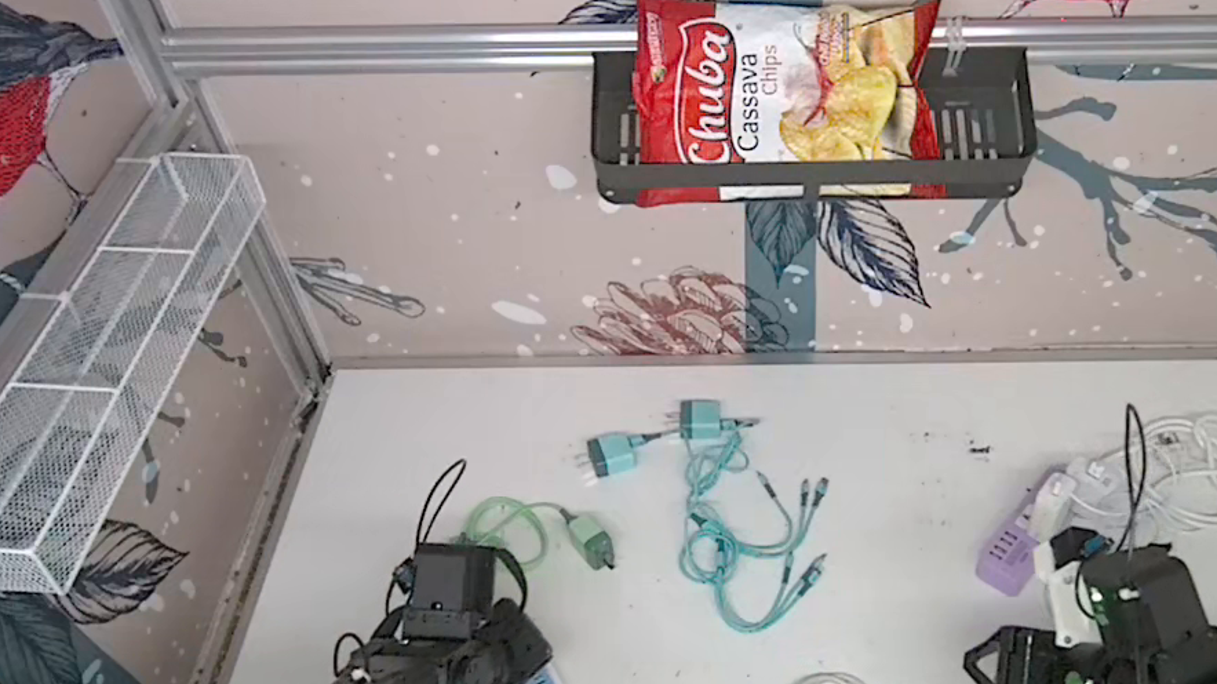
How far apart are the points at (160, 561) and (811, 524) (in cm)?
65.3
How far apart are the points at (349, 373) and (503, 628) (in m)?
0.55
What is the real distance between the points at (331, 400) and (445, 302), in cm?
18.4
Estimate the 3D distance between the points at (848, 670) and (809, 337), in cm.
47.4
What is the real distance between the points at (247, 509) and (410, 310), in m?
0.30
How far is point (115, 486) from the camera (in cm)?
73.1
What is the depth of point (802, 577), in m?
1.04
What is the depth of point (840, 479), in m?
1.12
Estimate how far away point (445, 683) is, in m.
0.67
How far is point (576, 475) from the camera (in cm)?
113.1
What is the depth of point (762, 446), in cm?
115.8
